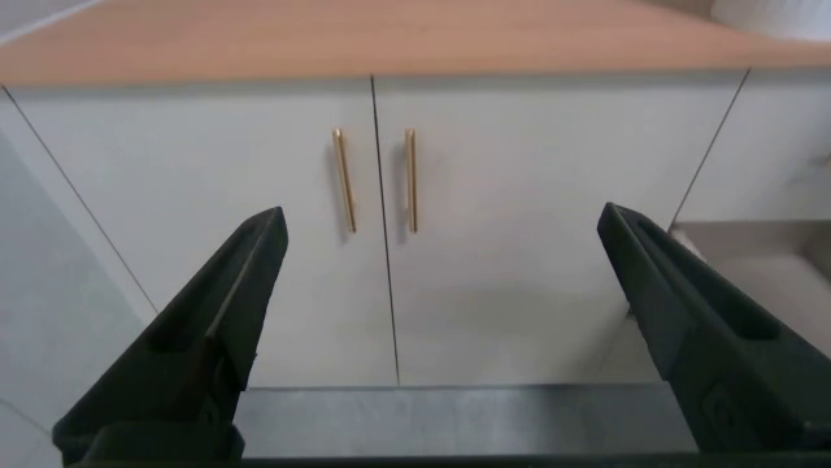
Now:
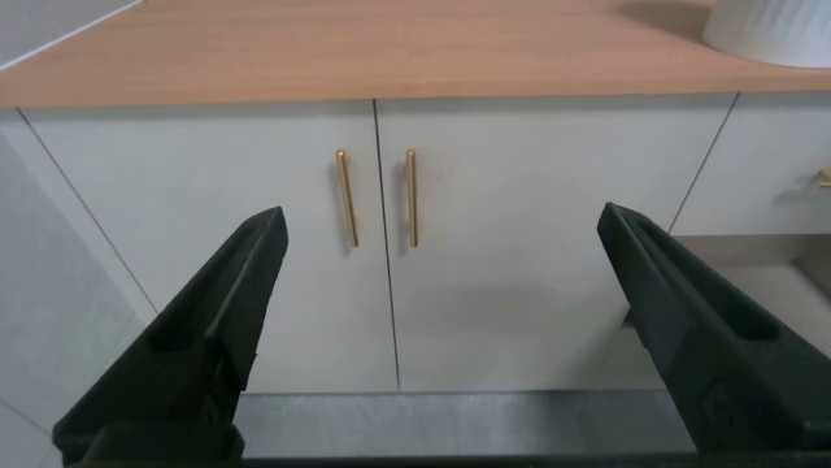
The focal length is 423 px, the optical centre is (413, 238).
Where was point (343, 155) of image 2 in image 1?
[340, 135]
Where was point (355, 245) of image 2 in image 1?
[352, 231]
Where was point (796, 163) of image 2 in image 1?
[807, 144]
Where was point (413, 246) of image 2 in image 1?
[412, 234]
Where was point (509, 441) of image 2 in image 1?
[511, 436]
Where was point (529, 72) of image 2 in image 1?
[531, 47]
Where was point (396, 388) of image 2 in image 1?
[396, 383]
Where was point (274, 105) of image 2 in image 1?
[269, 83]
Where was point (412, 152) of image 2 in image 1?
[411, 133]
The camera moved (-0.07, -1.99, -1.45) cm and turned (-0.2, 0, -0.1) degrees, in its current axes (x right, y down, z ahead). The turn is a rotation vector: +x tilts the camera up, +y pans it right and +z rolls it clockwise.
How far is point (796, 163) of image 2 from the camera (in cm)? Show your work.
Same point in image 1: (807, 144)
Lens distortion: too large to triangulate
Estimated depth ≈ 49.2 cm
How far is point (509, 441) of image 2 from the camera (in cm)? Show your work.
Same point in image 1: (511, 436)
Lens distortion: small
Corrected for the turn = (511, 436) rotated by (0.2, 0, 0.1) degrees = (510, 434)
Shift in y = 434 - 441 = -7 px, too small to triangulate
Estimated depth ≈ 87.8 cm
